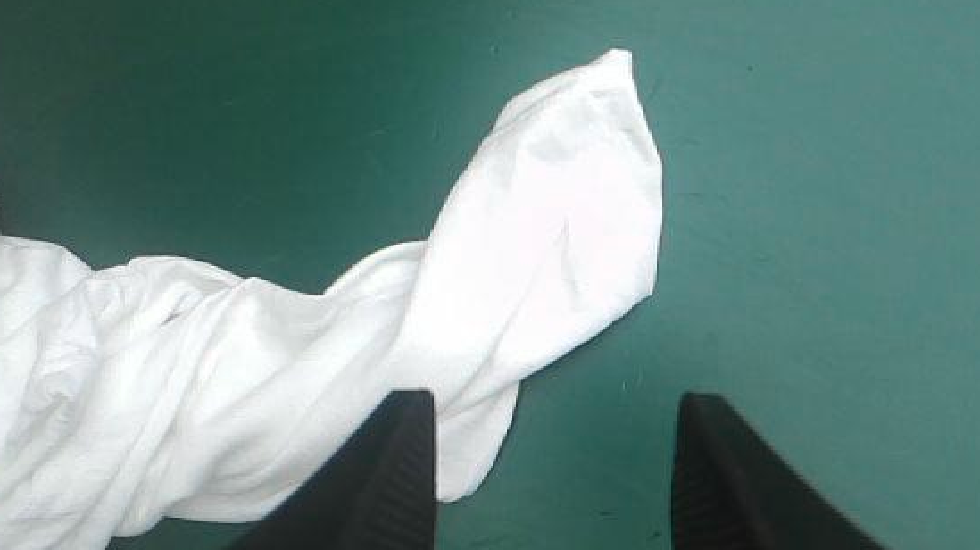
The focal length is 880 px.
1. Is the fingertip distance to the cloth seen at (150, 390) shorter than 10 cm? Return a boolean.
false
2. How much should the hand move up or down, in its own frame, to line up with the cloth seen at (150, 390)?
down by 9.5 cm
